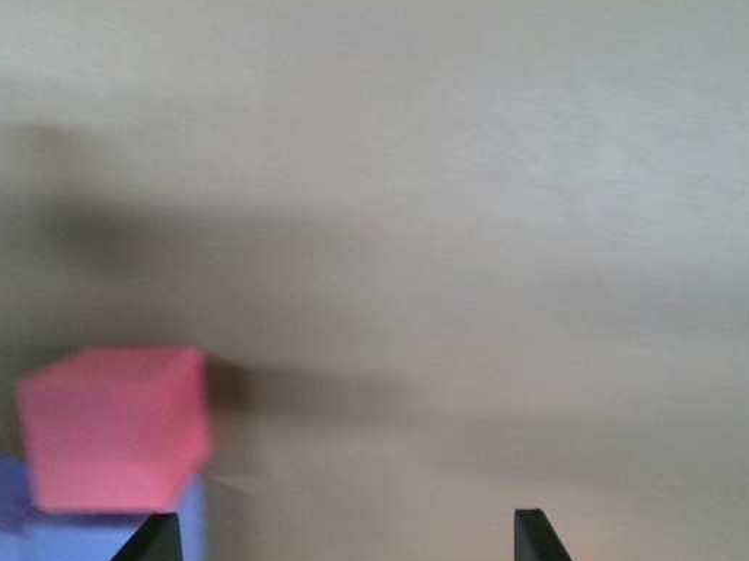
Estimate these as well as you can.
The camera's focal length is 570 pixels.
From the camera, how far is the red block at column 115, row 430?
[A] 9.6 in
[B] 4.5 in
[A]
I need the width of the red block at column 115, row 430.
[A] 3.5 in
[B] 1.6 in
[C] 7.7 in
[A]
